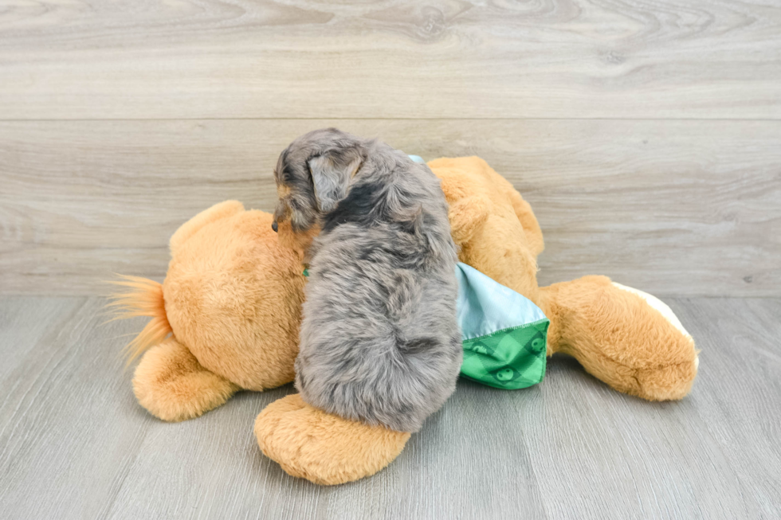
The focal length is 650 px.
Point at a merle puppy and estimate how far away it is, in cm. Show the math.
Position in the image: (370, 279)
Opposite edges: (344, 133), (399, 429)
Size in the image = sqrt((399 - 344)^2 + (429 - 133)^2) = 301 px
Physical size: about 23.2 cm
Depth = focal length * physical size / size in the image = 650 * 23.2 / 301 = 50.1 cm
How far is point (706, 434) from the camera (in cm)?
57.0
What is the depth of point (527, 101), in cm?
68.7
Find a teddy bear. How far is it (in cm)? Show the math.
Position in the image: (263, 320)
Opposite edges: (131, 344), (665, 308)
Size in the image = sqrt((665 - 131)^2 + (344 - 308)^2) = 535 px
Physical size: about 48.3 cm
Depth = focal length * physical size / size in the image = 650 * 48.3 / 535 = 58.7 cm
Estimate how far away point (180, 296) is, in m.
0.591
